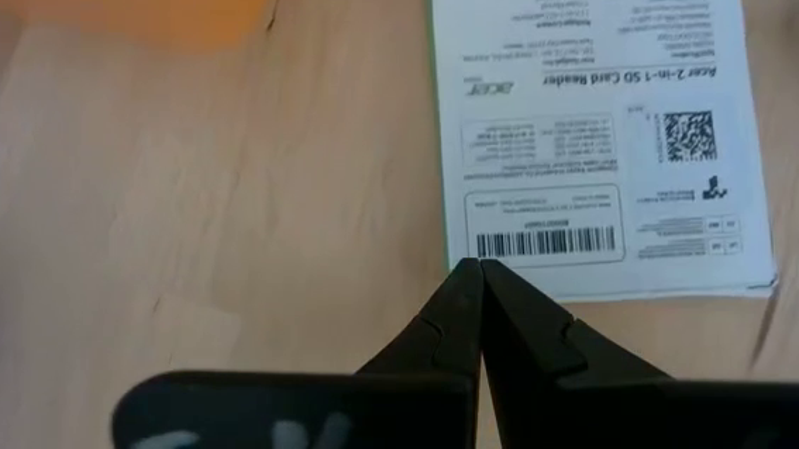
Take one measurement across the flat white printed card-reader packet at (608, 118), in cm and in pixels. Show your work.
True size ≈ 9.1 cm
Opposite edges: (439, 128), (753, 111)
Size in the image = √((753 − 439)² + (128 − 111)²) = 314 px
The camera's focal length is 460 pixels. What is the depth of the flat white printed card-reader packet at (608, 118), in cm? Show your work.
Distance = focal length × true size / size in the image = 460 × 9.1 / 314 = 13.3 cm
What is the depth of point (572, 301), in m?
0.129
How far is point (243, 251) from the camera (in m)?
0.132
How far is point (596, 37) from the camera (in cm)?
13.4
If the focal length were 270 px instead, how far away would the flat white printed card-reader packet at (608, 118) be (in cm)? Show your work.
Distance = focal length × true size / size in the image = 270 × 9.1 / 314 = 7.8 cm
